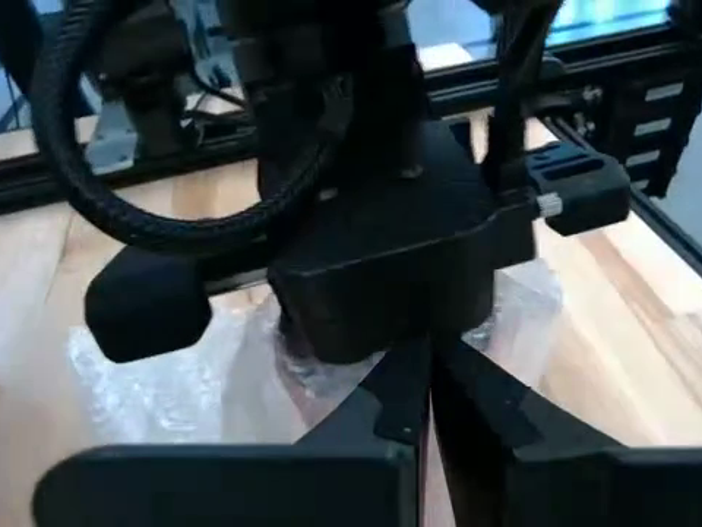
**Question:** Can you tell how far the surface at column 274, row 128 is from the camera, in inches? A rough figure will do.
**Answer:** roughly 6 inches

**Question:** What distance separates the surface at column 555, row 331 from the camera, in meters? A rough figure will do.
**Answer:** roughly 0.29 meters

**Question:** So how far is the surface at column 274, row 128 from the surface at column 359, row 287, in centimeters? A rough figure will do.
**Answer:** roughly 6 centimeters

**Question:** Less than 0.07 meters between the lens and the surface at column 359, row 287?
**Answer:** no

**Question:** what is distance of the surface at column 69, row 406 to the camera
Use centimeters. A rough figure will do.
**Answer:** roughly 31 centimeters

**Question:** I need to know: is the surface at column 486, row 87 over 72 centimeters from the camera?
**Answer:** no

